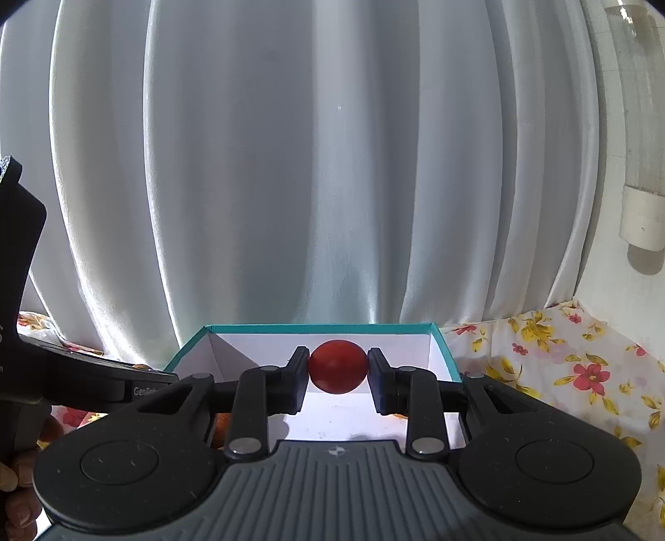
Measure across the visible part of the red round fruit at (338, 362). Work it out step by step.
Actual span ~ 2.4 cm
Endpoints: (338, 339), (338, 394)
Span in the image = 394 - 339 = 55 px
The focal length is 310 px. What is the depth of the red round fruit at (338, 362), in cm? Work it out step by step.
Depth = focal length * actual span / span in the image = 310 * 2.4 / 55 = 13.5 cm
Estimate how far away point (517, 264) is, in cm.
45.1
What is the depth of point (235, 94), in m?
0.311
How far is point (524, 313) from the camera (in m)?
0.508
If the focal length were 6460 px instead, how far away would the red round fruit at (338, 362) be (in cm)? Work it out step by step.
Depth = focal length * actual span / span in the image = 6460 * 2.4 / 55 = 281.9 cm
